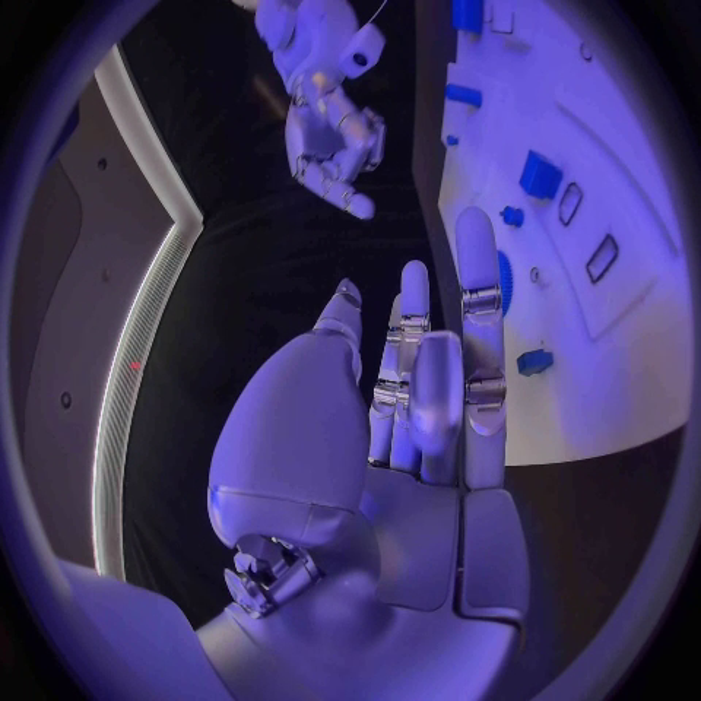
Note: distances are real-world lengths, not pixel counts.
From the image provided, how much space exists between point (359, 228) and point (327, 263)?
0.638 feet

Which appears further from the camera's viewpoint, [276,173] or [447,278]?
[276,173]

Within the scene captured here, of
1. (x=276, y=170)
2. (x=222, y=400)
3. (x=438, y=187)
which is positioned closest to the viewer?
(x=438, y=187)

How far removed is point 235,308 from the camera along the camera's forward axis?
74.1 cm

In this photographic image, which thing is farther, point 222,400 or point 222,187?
point 222,187

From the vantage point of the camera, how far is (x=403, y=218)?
0.777 meters

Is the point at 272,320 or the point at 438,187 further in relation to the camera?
the point at 272,320

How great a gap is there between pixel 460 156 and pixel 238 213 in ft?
3.927

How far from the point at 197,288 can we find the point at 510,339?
118.7 cm

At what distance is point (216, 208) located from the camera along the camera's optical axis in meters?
0.994

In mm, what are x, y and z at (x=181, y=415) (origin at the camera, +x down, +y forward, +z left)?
(211, 626, 719)

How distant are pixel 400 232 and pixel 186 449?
1.127 metres

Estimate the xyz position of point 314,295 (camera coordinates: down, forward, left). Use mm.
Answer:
(-167, 713, 145)

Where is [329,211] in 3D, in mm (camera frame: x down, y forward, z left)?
(-528, 836, 116)

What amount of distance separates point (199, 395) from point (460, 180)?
3.116 ft

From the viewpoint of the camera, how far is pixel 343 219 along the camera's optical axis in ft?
2.648

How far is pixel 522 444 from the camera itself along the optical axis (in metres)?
0.131

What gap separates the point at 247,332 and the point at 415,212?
81.6 centimetres

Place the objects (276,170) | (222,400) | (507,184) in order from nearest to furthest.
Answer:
1. (507,184)
2. (222,400)
3. (276,170)

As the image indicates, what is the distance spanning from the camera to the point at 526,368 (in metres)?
0.109

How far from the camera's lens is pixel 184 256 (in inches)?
35.89

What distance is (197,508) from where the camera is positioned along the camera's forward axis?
51.7 cm

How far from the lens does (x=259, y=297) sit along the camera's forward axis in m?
0.741
